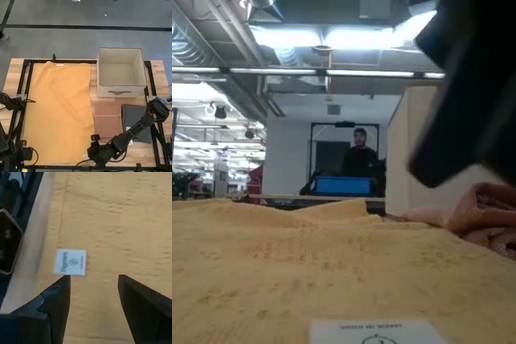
Operator: Estimate the distance from the camera to the care label at (70, 262). (Unit: centimeters)
Robot: 15
Operator: What depth does the camera see the spot at pixel (20, 283) at? (Unit: centimeters)
Robot: 14
Operator: Report the depth value at the spot at pixel (128, 308). (Unit: centimeters)
Robot: 9
Operator: Is it more than 20 centimeters from the camera to the spot at pixel (67, 252)? (yes/no)
Robot: No
